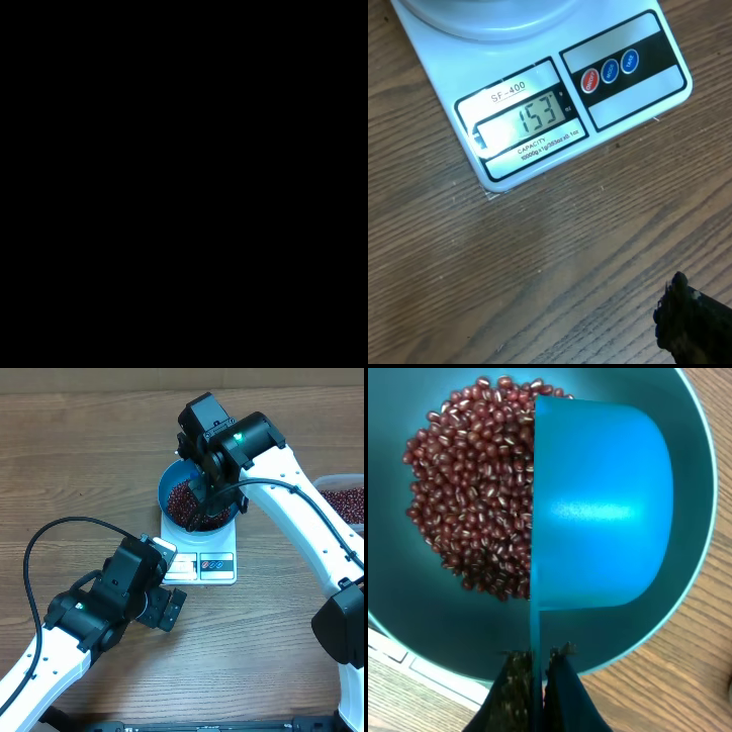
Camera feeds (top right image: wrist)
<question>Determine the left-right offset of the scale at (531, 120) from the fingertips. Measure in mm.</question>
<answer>It's 13 mm right.</answer>
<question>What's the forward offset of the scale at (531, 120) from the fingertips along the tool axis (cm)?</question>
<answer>13.0 cm.</answer>
